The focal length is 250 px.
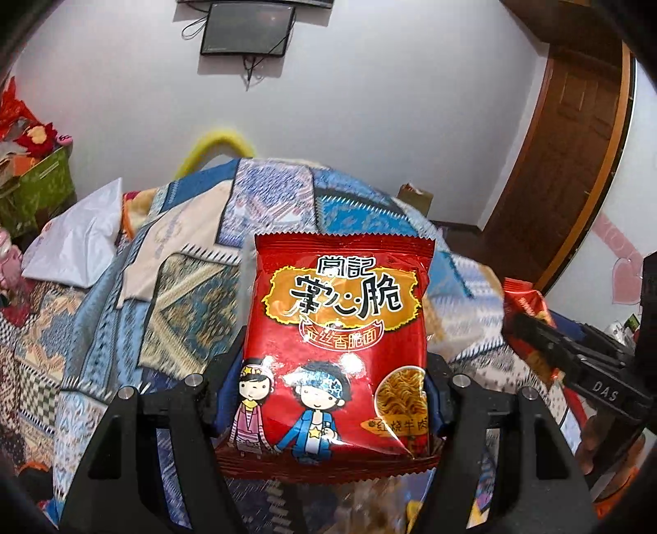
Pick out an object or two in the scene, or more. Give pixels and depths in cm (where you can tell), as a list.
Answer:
- wooden door [575,156]
- white bag [78,242]
- red crispy-noodle packet [335,341]: 9.0 cm
- patchwork quilt [173,296]: 29.0 cm

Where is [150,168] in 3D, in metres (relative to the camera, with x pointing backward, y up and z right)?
(-1.034, 0.519, -0.964)

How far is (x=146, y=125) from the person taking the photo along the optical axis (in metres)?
0.879

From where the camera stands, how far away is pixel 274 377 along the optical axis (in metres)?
0.080

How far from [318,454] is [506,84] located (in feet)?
7.136

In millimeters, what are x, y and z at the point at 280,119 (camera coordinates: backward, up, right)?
(-1108, 733, -247)

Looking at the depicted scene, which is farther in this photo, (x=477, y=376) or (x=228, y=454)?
(x=477, y=376)

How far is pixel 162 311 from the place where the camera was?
0.269 metres

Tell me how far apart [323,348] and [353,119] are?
1385 mm

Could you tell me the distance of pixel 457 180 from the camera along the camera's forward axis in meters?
1.657

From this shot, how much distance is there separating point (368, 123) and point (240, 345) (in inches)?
56.09

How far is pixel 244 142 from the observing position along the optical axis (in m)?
1.134

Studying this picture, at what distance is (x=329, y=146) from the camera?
1.277 m

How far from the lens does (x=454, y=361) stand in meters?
0.282

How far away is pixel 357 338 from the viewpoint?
0.091 meters

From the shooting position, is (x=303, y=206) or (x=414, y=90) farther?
(x=414, y=90)

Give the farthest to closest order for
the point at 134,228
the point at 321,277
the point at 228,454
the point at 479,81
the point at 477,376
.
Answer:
1. the point at 479,81
2. the point at 134,228
3. the point at 477,376
4. the point at 321,277
5. the point at 228,454

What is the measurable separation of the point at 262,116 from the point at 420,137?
94.7cm
